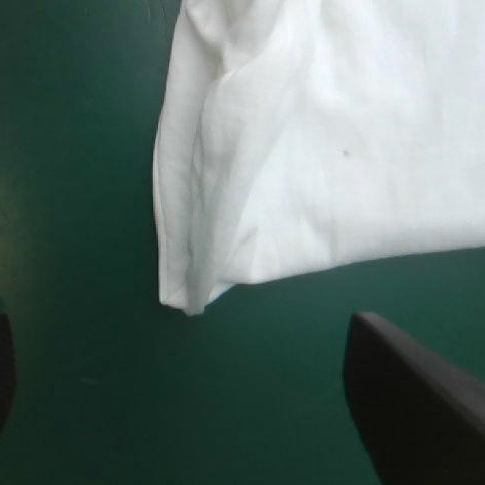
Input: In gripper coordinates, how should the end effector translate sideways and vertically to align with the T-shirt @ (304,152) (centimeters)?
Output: It's 4.9 centimeters to the right and 2.6 centimeters up in the gripper's frame.
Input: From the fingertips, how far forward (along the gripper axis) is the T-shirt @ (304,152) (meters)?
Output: 0.092 meters ahead.
